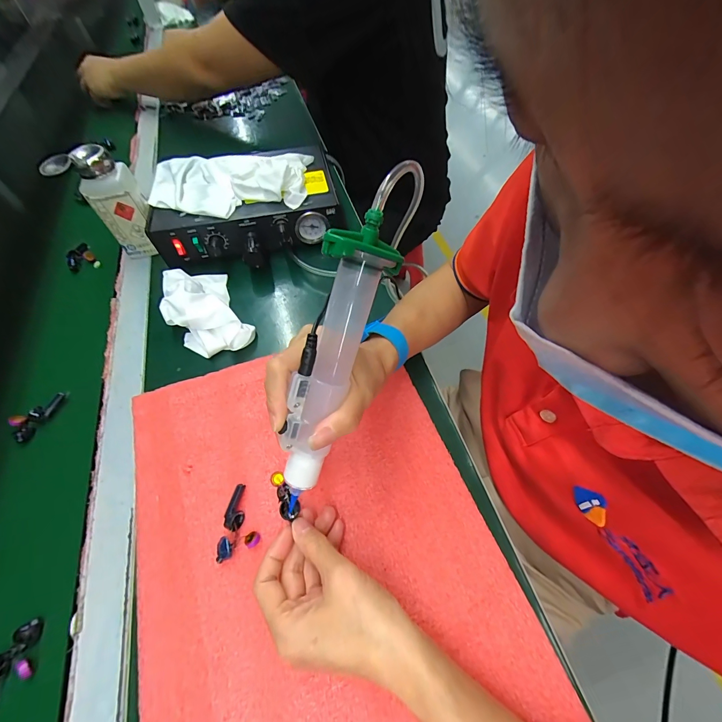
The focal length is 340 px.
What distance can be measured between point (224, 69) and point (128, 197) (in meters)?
0.339

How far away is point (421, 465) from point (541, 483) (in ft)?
0.322

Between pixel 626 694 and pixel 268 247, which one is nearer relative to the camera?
pixel 268 247

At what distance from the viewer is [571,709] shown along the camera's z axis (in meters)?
0.216

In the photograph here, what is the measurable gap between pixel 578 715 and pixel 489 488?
0.574 ft

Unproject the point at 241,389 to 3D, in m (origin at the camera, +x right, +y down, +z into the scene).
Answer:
(-0.120, 0.028, 0.339)

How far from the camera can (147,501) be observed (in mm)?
285

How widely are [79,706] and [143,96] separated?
887 mm

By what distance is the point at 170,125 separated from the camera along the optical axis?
25.43 inches

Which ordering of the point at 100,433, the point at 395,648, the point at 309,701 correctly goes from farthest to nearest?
the point at 100,433 → the point at 309,701 → the point at 395,648

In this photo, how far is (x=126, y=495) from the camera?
0.299 meters

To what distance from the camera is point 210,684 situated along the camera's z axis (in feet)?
0.736

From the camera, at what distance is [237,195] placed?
1.357 feet

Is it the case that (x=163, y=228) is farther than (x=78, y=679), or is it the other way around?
(x=163, y=228)

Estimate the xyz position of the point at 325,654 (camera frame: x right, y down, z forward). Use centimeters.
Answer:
(-2.0, 16.4, 18.8)

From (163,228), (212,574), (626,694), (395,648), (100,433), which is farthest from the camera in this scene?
(626,694)

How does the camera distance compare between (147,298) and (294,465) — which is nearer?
(294,465)

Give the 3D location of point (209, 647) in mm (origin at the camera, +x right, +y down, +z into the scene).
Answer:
(-105, 199, 234)

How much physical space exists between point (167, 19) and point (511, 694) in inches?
56.59

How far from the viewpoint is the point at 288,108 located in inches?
27.47

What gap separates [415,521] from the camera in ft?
0.900

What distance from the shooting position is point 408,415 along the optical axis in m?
0.323

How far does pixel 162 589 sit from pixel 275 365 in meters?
0.198
